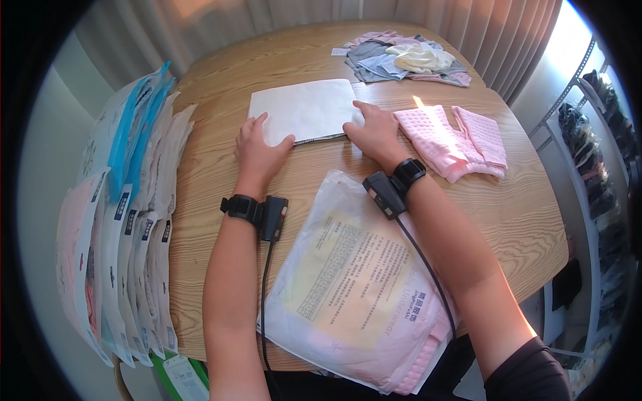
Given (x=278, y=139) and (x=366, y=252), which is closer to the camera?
(x=366, y=252)

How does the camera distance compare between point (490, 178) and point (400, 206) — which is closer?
point (400, 206)

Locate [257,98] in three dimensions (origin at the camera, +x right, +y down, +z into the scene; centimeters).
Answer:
(-18.4, -27.2, 43.3)

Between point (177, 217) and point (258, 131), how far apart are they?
10.06 inches

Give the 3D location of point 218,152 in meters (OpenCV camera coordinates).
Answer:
(-0.255, -0.127, 0.401)

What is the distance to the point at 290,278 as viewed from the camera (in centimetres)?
29.3

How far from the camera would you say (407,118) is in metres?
0.363

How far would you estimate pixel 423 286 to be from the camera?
10.22 inches

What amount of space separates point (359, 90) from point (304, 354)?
54.0 cm

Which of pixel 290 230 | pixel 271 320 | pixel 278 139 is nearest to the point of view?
pixel 271 320

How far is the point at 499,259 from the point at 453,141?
0.241m

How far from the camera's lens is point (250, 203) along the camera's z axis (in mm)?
291

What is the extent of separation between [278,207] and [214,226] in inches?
5.86

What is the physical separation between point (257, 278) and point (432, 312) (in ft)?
0.879

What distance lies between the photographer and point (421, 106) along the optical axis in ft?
1.321

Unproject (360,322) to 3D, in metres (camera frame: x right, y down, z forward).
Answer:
(0.038, 0.150, 0.240)

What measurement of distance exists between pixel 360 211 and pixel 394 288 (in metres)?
0.127

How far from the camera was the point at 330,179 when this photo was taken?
12.93 inches

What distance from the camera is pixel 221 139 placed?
0.416 m

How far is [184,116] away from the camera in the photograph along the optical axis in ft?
1.229

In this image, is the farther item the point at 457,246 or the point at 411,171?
the point at 411,171

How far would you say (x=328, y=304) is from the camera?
25.8 centimetres

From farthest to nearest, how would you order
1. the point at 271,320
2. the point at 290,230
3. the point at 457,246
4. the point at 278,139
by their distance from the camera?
the point at 278,139 > the point at 290,230 > the point at 271,320 > the point at 457,246
